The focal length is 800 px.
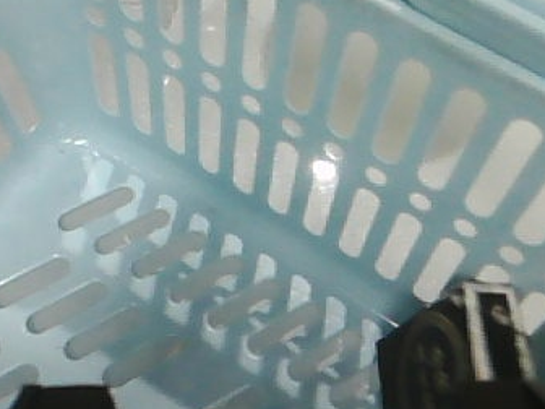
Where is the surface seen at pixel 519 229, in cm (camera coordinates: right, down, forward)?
(8.9, 0.9, 28.9)

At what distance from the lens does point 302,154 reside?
31.6 cm

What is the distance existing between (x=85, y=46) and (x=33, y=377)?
14.5 cm

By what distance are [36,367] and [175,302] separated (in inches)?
2.62

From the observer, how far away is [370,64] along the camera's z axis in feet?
0.88

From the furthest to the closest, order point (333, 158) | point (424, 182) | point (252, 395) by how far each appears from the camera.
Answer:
1. point (252, 395)
2. point (333, 158)
3. point (424, 182)

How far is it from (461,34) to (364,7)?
3.0 centimetres

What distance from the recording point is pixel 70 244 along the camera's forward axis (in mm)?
375

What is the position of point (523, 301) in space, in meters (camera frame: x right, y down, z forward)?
(0.094, 0.036, 0.302)

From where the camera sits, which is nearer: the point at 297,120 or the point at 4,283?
the point at 297,120

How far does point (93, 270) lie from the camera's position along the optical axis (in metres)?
0.37

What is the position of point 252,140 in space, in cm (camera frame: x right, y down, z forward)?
(-0.9, -2.8, 35.0)

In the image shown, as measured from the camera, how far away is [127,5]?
31.2 cm

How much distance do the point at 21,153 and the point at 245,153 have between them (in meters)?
0.11

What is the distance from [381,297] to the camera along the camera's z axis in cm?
36.3

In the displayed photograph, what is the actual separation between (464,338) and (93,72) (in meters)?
0.20

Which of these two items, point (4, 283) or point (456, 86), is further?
point (4, 283)

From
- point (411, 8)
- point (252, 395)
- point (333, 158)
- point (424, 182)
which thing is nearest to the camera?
point (411, 8)

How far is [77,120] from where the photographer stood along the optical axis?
0.39 meters

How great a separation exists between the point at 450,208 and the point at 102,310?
165 millimetres

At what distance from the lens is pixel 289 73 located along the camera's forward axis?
0.29 m

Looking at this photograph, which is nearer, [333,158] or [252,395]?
[333,158]

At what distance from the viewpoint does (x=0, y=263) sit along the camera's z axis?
36.7cm
